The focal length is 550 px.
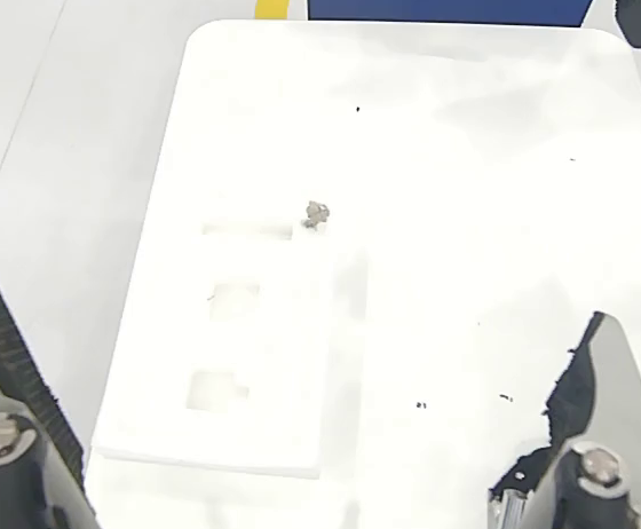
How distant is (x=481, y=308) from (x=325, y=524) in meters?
0.260

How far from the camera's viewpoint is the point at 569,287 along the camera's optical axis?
57.1 cm

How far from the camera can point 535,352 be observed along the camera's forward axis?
1.763 ft

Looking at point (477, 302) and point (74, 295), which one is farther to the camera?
point (74, 295)

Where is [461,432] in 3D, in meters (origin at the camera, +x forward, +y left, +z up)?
(0.500, -0.130, -0.154)

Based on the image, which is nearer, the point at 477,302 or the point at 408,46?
the point at 477,302

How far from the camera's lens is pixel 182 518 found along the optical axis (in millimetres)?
463

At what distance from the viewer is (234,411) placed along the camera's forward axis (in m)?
0.478

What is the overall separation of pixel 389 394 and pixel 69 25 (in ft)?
5.480

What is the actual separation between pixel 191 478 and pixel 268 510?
0.245 feet

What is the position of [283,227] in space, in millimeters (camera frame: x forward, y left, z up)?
(577, 39, 39)

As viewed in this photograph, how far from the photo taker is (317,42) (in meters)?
0.753

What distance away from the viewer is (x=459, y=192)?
63.1cm

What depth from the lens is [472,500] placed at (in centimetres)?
47.1

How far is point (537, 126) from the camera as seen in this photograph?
26.60 inches

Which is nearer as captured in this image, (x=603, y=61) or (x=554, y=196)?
(x=554, y=196)

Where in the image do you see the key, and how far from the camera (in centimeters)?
[315,212], 57.9 centimeters

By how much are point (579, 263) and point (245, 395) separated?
375 millimetres
